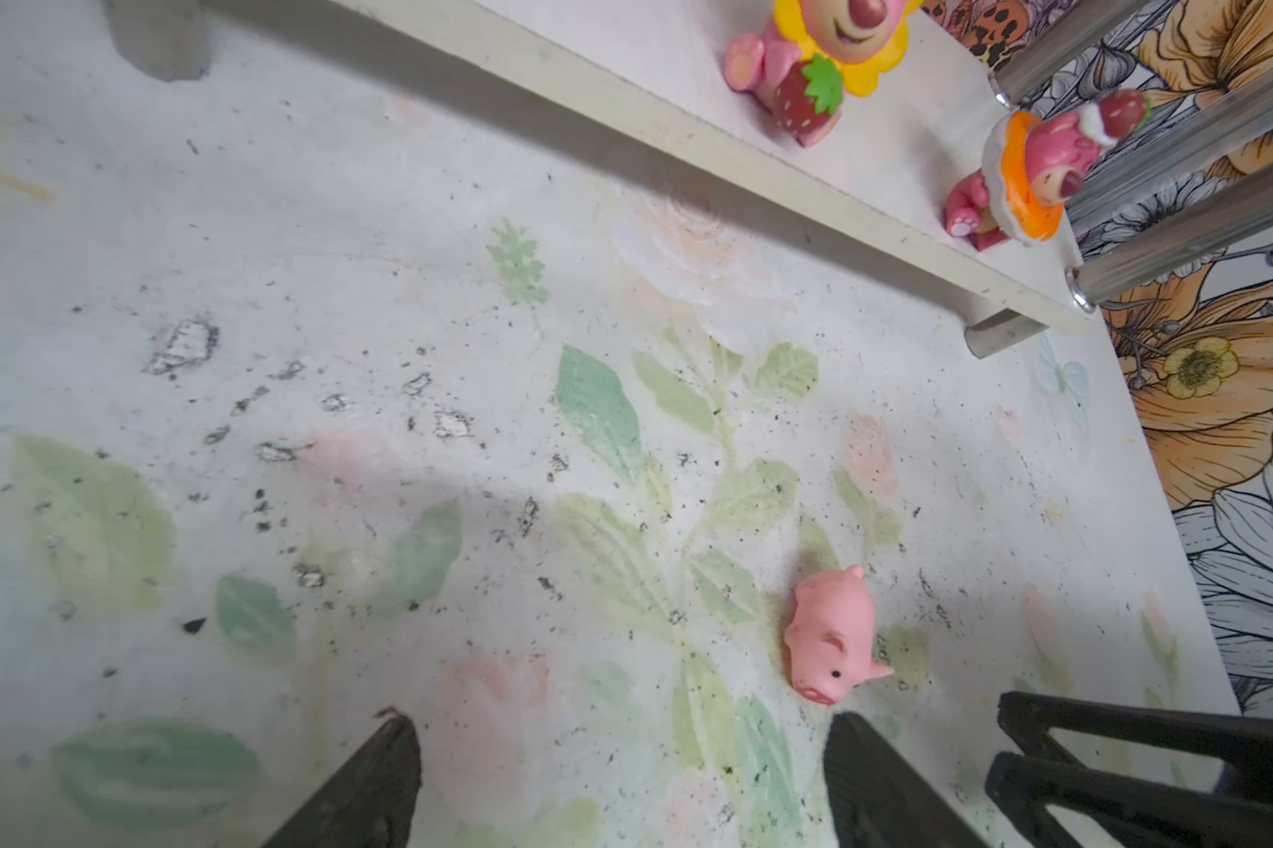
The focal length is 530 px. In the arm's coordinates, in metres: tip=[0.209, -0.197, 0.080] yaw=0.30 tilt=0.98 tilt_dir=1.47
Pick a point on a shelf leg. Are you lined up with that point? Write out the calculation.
Shelf leg: pixel (160, 36)
Spot straight below the gripper: (497, 730)
Offset right in the image ~ -0.118 m
Offset up in the image ~ 0.166 m
Image right, in the arm's axes = (cos(yaw), sin(yaw)) = (cos(0.30), sin(0.30)) = (0.955, 0.296)
Image up, in the arm's axes = (-sin(yaw), cos(yaw)) = (-0.296, 0.955)
Move = offset right * image right + offset up * image up = -0.118 * (0.955, 0.296) + 0.166 * (-0.296, 0.955) = (-0.162, 0.124) m
Target = tip + move = (0.209, -0.197) + (-0.162, 0.124) = (0.047, -0.073) m
Distance to move = sqrt((-0.162)**2 + 0.124**2) = 0.204 m
Lined up (within 0.02 m)? 0.204 >= 0.02, so no
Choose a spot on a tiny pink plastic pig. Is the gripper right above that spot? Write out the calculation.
Tiny pink plastic pig: pixel (830, 634)
Spot straight below the gripper: (497, 730)
Offset right in the image ~ 0.116 m
Offset up in the image ~ 0.027 m
Image right, in the arm's axes = (cos(yaw), sin(yaw)) = (cos(0.30), sin(0.30)) = (0.955, 0.296)
Image up, in the arm's axes = (-sin(yaw), cos(yaw)) = (-0.296, 0.955)
Move = offset right * image right + offset up * image up = 0.116 * (0.955, 0.296) + 0.027 * (-0.296, 0.955) = (0.103, 0.060) m
Target = tip + move = (0.209, -0.197) + (0.103, 0.060) = (0.312, -0.137) m
Distance to move = sqrt(0.103**2 + 0.060**2) = 0.119 m
Lined up (within 0.02 m)? 0.119 >= 0.02, so no
